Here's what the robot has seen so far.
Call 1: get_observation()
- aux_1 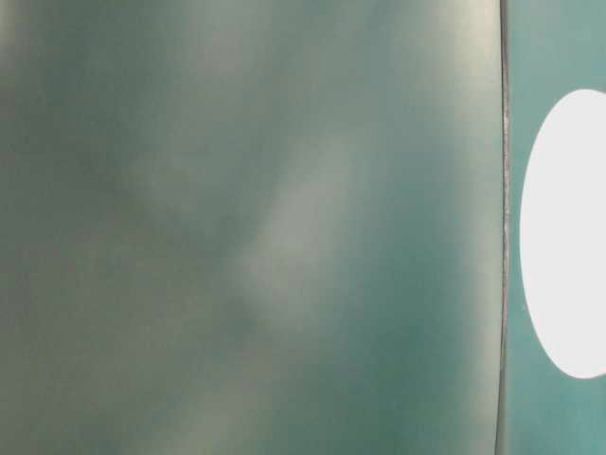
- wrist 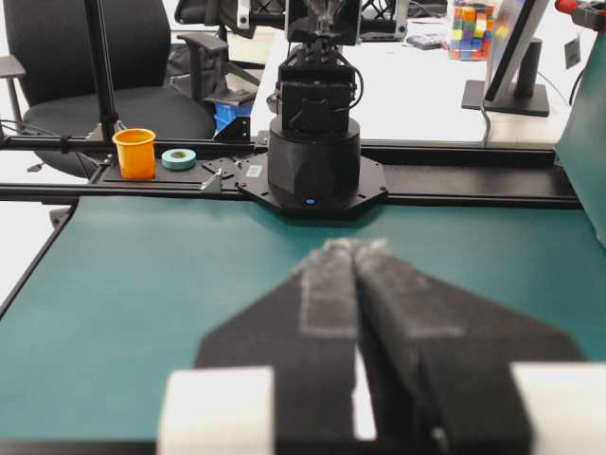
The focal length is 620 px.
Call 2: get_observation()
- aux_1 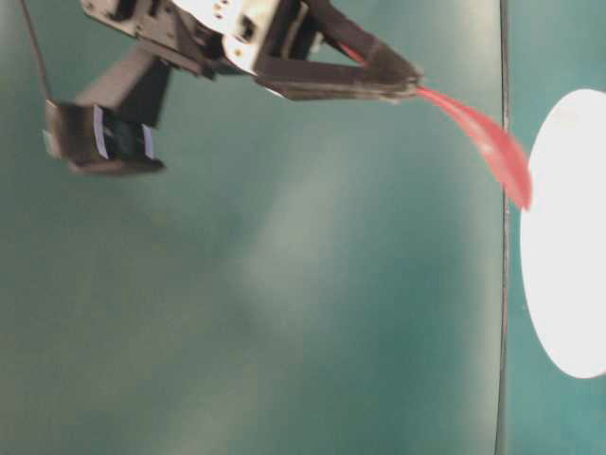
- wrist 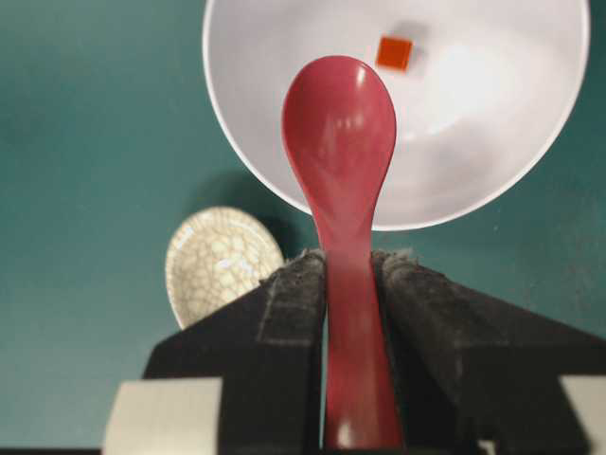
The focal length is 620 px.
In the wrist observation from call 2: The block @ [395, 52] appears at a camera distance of 11.5 inches.
